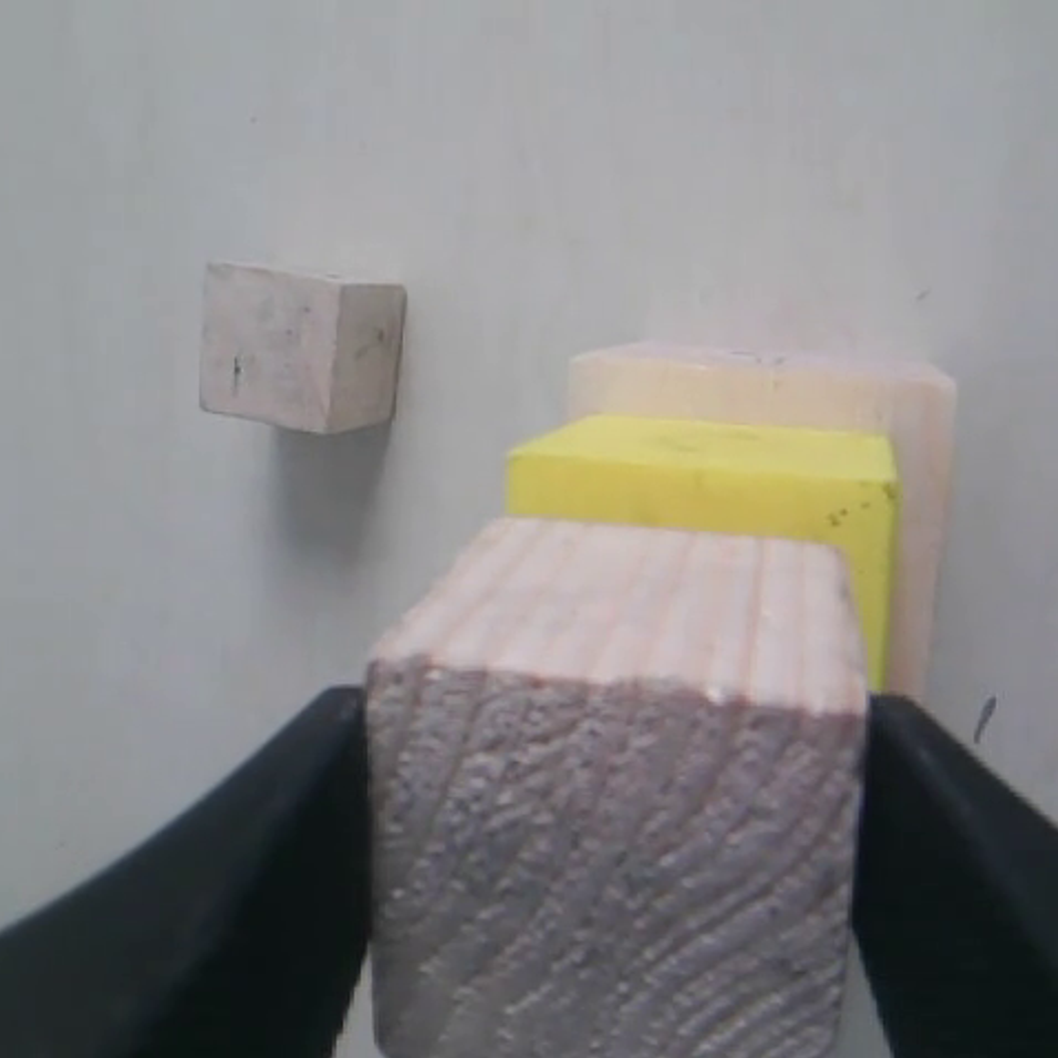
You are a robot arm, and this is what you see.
Query: Could you tell me the width of the smallest bare wood cube (cm)? A rough figure will do.
Result: 5
Query: i need the depth for the smallest bare wood cube
Give it in cm. A rough figure will do.
Result: 28
